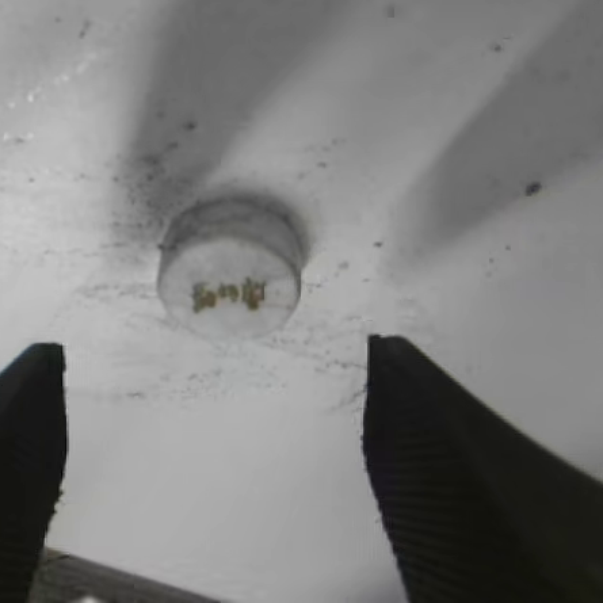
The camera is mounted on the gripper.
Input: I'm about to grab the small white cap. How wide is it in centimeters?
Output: It measures about 2.8 centimeters.
